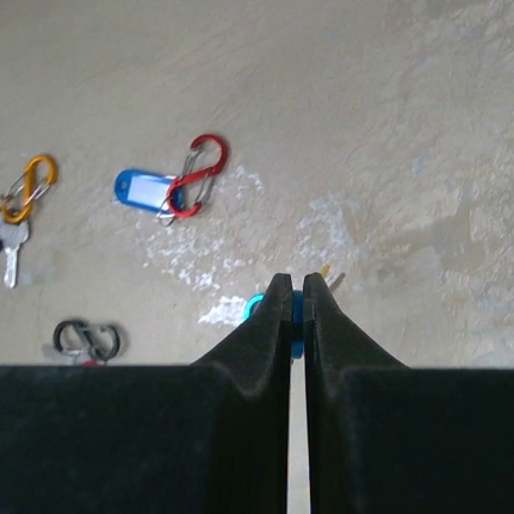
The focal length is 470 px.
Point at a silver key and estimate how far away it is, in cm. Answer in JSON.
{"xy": [12, 234], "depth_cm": 31.5}
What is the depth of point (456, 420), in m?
0.032
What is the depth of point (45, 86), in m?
0.306
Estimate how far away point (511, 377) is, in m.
0.034
